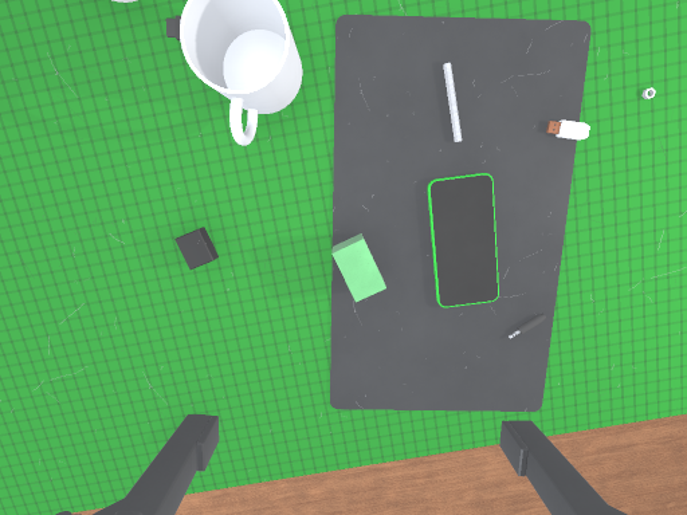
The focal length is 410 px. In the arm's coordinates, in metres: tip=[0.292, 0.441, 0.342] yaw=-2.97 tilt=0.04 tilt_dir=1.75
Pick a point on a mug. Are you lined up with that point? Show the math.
Mug: at (243, 56)
Spot straight below the gripper: (346, 263)
Gap right in the picture ≈ -0.113 m
Gap up in the picture ≈ 0.205 m
Picture right, in the arm's axes = (cos(yaw), sin(yaw)) = (cos(-2.97), sin(-2.97)) = (-0.985, -0.171)
Picture up, in the arm's axes = (-sin(yaw), cos(yaw)) = (0.171, -0.985)
Move = gap right × picture right + gap up × picture up = -0.113 × (-0.985, -0.171) + 0.205 × (0.171, -0.985) = (0.146, -0.183) m
Goal = tip + move = (0.292, 0.441) + (0.146, -0.183) = (0.438, 0.258) m
Length of the move = √(0.146² + (-0.183)²) = 0.234 m
Lined up (within 0.02 m)? 0.234 ≥ 0.02, so no
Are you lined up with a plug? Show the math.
Plug: at (568, 129)
Spot straight below the gripper: (346, 263)
Gap right in the picture ≈ 0.229 m
Gap up in the picture ≈ 0.144 m
Picture right, in the arm's axes = (cos(yaw), sin(yaw)) = (cos(-2.97), sin(-2.97)) = (-0.985, -0.171)
Picture up, in the arm's axes = (-sin(yaw), cos(yaw)) = (0.171, -0.985)
Move = gap right × picture right + gap up × picture up = 0.229 × (-0.985, -0.171) + 0.144 × (0.171, -0.985) = (-0.201, -0.181) m
Goal = tip + move = (0.292, 0.441) + (-0.201, -0.181) = (0.091, 0.260) m
Length of the move = √((-0.201)² + (-0.181)²) = 0.270 m
Lined up (within 0.02 m)? 0.270 ≥ 0.02, so no
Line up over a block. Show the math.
Block: at (358, 267)
Spot straight below the gripper: (346, 263)
Gap right in the picture ≈ 0.012 m
Gap up in the picture ≈ -0.004 m
Picture right, in the arm's axes = (cos(yaw), sin(yaw)) = (cos(-2.97), sin(-2.97)) = (-0.985, -0.171)
Picture up, in the arm's axes = (-sin(yaw), cos(yaw)) = (0.171, -0.985)
Move = gap right × picture right + gap up × picture up = 0.012 × (-0.985, -0.171) + (-0.004) × (0.171, -0.985) = (-0.013, 0.002) m
Goal = tip + move = (0.292, 0.441) + (-0.013, 0.002) = (0.279, 0.443) m
Length of the move = √((-0.013)² + 0.002²) = 0.013 m
Lined up before the move (within 0.02 m)? 0.013 < 0.02, so yes
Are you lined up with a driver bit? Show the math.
Driver bit: at (452, 102)
Spot straight below the gripper: (346, 263)
Gap right in the picture ≈ 0.105 m
Gap up in the picture ≈ 0.168 m
Picture right, in the arm's axes = (cos(yaw), sin(yaw)) = (cos(-2.97), sin(-2.97)) = (-0.985, -0.171)
Picture up, in the arm's axes = (-sin(yaw), cos(yaw)) = (0.171, -0.985)
Move = gap right × picture right + gap up × picture up = 0.105 × (-0.985, -0.171) + 0.168 × (0.171, -0.985) = (-0.075, -0.183) m
Goal = tip + move = (0.292, 0.441) + (-0.075, -0.183) = (0.217, 0.258) m
Length of the move = √((-0.075)² + (-0.183)²) = 0.198 m
Lined up (within 0.02 m)? 0.198 ≥ 0.02, so no
